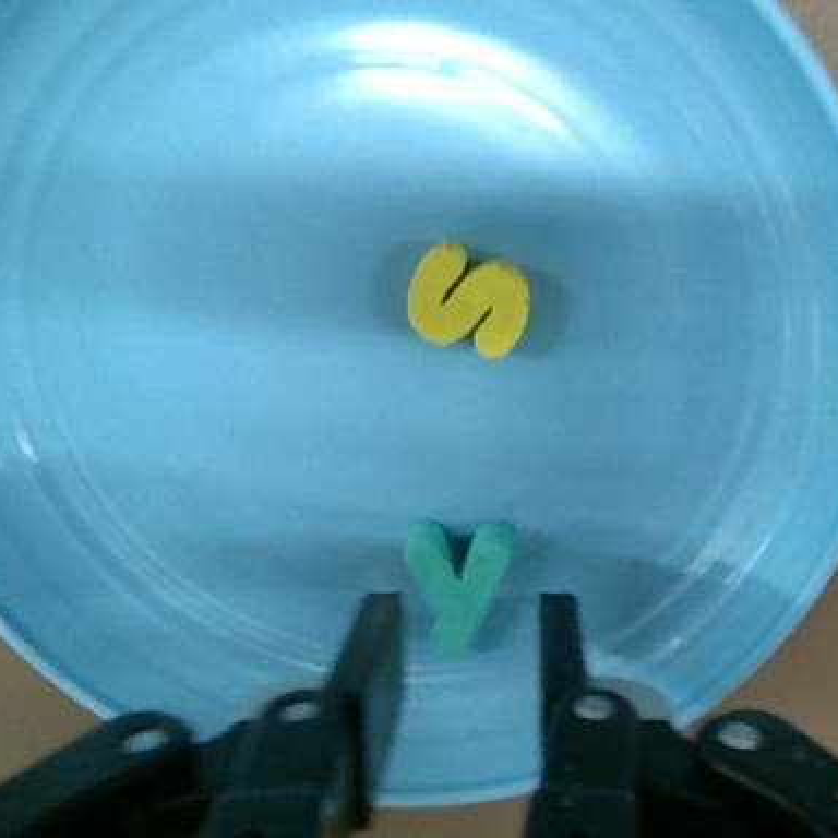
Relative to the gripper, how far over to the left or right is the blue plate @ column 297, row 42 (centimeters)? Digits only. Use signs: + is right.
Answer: -3.2
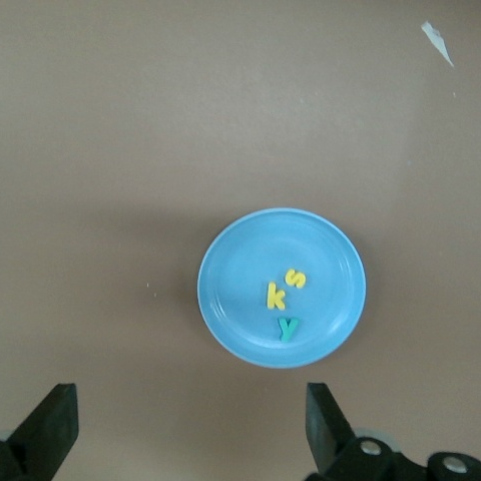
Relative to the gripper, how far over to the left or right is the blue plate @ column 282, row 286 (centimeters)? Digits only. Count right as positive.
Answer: 8.8
